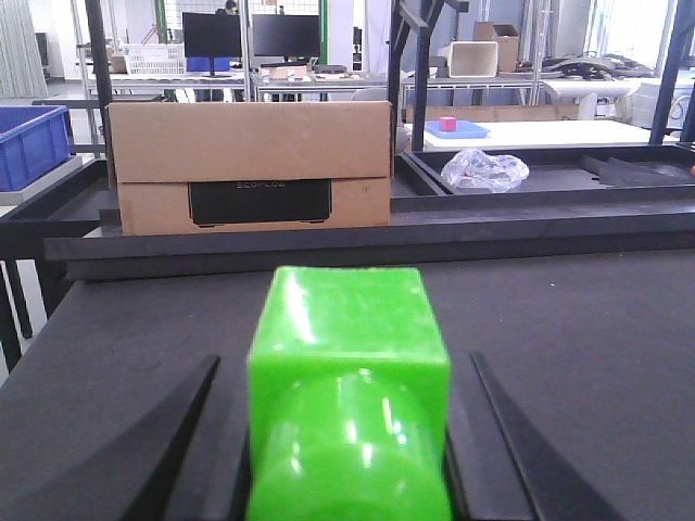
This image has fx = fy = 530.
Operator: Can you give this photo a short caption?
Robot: A shiny green object sits close to the camera, with a cluttered workspace behind it.
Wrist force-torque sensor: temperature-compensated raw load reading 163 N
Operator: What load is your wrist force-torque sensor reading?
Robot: My wrist force-torque sensor is reading 163 N.
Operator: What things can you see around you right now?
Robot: A green object, cardboard boxes, monitors, a blue bin, clear plastic and dark work surfaces.
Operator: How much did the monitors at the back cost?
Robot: I can't tell their price from a photo.
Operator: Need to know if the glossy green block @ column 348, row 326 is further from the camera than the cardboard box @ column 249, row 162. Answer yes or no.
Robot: no
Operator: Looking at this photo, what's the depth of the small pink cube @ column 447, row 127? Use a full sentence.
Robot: Seen from the camera, the small pink cube @ column 447, row 127 lies at a depth of 219.0 centimeters.
